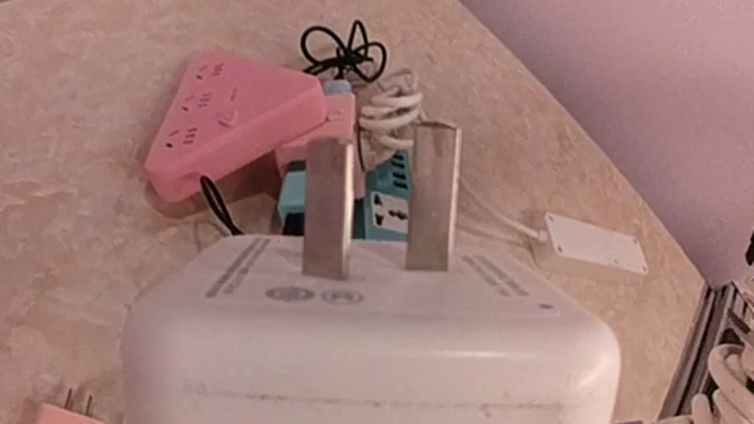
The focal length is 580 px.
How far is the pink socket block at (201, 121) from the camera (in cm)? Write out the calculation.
Physical size ≈ 11.8 cm
Endpoints: (150, 150), (295, 70)
Apparent size = √((295 − 150)² + (150 − 70)²) = 166 px
Distance from the camera = focal length × physical size / apparent size = 580 × 11.8 / 166 = 41.2 cm
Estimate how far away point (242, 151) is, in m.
0.38
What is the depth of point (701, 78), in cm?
66.7
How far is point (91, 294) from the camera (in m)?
0.34
